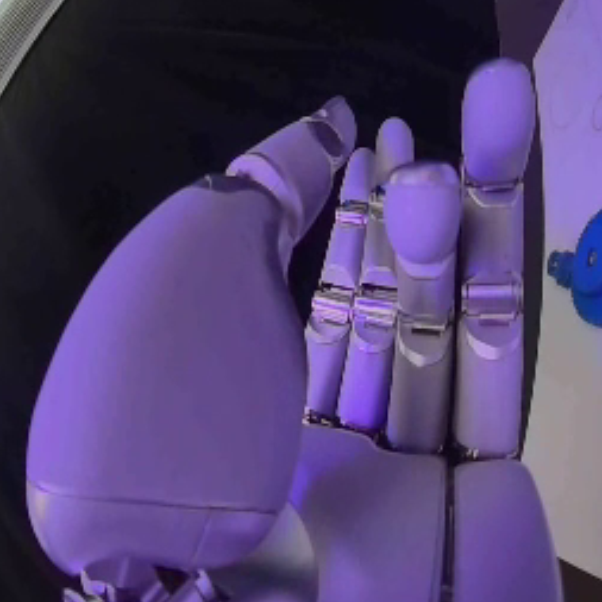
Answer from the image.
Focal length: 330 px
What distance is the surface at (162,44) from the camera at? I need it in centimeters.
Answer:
81 cm.
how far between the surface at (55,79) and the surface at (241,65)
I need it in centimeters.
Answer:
82 cm.
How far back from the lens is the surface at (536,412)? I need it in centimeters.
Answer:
21 cm.
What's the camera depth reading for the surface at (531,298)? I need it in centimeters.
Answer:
25 cm.
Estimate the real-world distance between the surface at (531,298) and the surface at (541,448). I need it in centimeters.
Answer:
10 cm.
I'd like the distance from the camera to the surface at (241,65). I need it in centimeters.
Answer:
74 cm.
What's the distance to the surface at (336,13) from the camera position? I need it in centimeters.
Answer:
74 cm.
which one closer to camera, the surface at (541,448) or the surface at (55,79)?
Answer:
The surface at (541,448).
